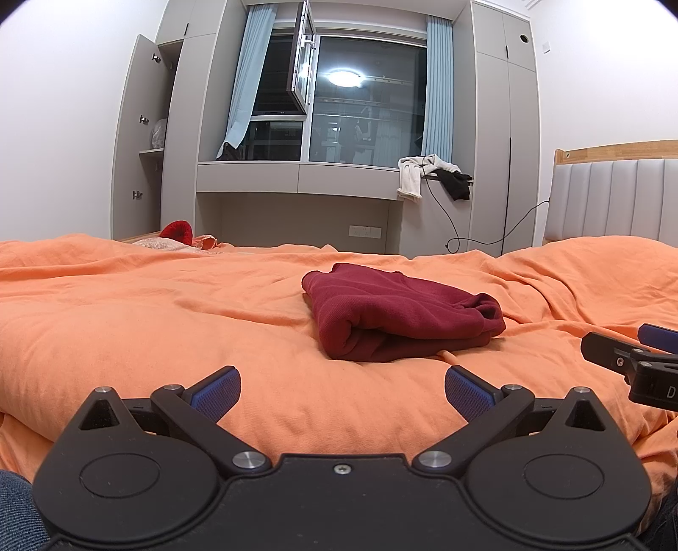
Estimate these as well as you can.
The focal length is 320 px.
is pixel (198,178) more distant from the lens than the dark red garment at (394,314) Yes.
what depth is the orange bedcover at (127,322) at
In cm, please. 27.0 cm, roughly.
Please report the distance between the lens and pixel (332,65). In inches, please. It's 93.4 in away.
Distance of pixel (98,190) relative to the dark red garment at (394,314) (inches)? Just about 81.8 in.
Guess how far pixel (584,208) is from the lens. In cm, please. I'd say 119.7 cm.
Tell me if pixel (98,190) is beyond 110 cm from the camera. Yes.
